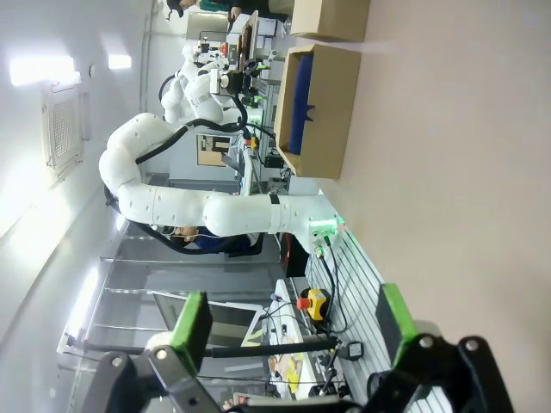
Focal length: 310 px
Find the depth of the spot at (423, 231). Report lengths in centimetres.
Depth: 33.7 cm.

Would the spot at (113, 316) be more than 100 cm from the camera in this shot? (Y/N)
Y

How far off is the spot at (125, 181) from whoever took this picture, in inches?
32.5 in or so.

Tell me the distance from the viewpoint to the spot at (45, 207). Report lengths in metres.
2.090 m, roughly.

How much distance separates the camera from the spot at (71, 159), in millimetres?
Close to 2522 mm.

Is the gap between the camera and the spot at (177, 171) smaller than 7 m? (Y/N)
Y

